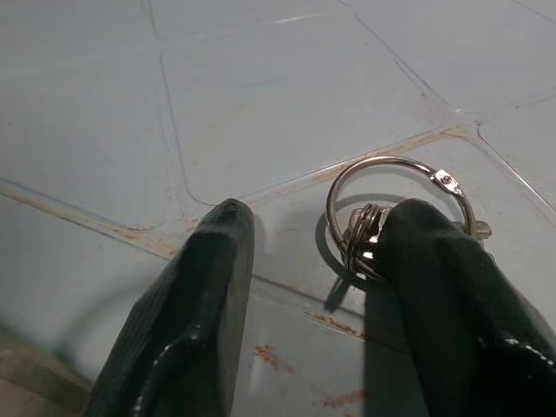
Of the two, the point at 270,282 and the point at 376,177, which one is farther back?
Farther: the point at 376,177

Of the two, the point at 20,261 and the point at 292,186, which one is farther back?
Farther: the point at 292,186

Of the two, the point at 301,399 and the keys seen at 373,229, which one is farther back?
Farther: the keys seen at 373,229

